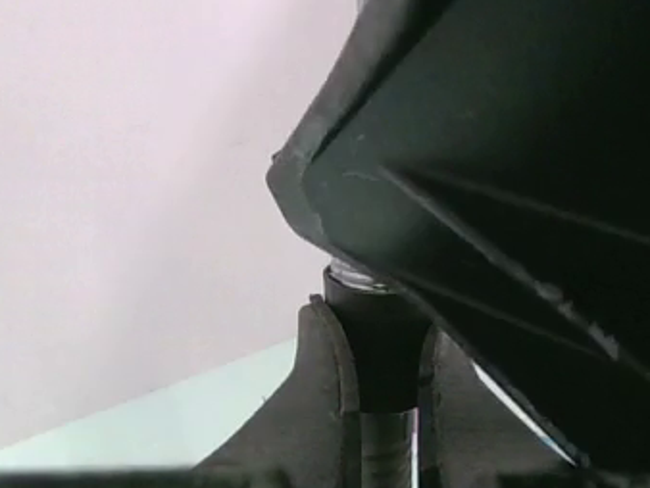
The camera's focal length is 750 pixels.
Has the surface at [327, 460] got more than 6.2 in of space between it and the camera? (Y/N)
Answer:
N
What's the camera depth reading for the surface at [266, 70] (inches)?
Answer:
26.2 in
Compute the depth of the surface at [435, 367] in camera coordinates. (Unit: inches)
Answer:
4.6 in
